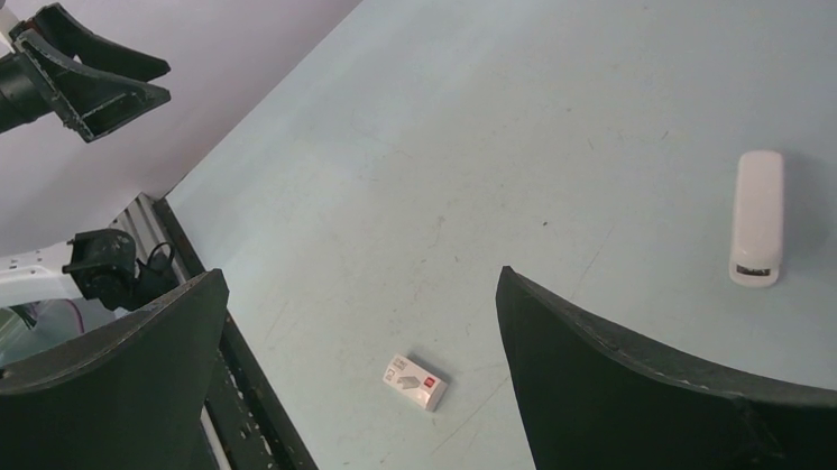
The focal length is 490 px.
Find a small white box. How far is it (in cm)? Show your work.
Location: (408, 378)
Edges: (389, 366), (440, 398)
Apparent span = √((440 - 389)² + (398 - 366)²) = 60 px
True span ≈ 5.7 cm
Depth = focal length × true span / apparent span = 490 × 5.7 / 60 = 46.5 cm
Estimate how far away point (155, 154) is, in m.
0.914
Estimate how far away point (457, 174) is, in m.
0.568
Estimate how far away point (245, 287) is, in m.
0.648
